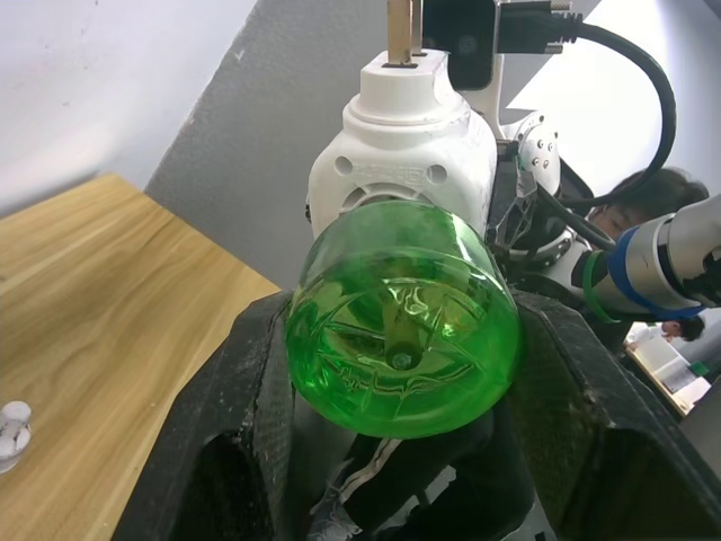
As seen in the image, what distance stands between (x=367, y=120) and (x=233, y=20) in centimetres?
57.4

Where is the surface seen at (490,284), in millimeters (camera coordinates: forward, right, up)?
(78, 23, -3)

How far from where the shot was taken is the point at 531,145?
27.6 cm

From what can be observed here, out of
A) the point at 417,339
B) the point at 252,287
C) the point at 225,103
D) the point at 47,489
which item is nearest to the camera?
the point at 417,339

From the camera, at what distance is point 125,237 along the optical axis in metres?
0.438

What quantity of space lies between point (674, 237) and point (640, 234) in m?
0.022

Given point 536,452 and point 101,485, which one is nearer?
point 536,452

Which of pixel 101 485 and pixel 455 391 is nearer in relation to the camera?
pixel 455 391

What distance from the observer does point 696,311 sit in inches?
10.64

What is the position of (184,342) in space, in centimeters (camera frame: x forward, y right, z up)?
(38.3, -15.2, -6.5)

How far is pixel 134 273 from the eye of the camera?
406 millimetres

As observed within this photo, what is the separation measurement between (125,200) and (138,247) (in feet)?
0.267

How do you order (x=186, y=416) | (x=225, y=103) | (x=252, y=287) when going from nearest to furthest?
(x=186, y=416), (x=252, y=287), (x=225, y=103)

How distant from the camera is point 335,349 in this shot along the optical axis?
8.5 cm

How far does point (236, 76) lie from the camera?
2.113ft

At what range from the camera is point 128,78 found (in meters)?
0.421

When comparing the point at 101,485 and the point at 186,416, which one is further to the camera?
the point at 101,485

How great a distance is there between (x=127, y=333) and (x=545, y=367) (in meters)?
0.352

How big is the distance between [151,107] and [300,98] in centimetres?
22.1

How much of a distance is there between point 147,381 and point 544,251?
0.306 metres

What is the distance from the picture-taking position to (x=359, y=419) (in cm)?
8.6

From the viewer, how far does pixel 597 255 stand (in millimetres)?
309

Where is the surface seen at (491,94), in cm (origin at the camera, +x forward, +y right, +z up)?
(19.0, 5.6, 7.4)
